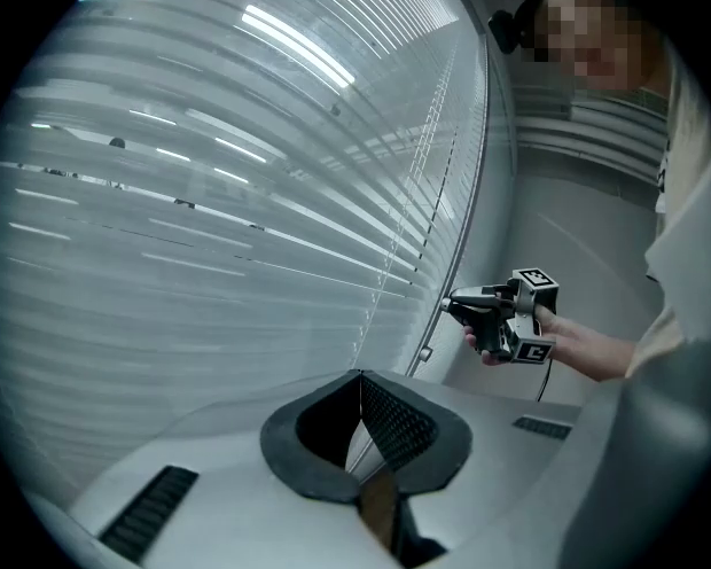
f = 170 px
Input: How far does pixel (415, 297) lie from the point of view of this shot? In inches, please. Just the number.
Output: 10.4
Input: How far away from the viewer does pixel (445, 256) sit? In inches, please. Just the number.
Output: 11.3
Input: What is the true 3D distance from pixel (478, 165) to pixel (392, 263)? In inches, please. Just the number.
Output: 12.3
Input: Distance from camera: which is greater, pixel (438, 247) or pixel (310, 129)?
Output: pixel (438, 247)
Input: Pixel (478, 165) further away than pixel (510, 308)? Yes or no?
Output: yes
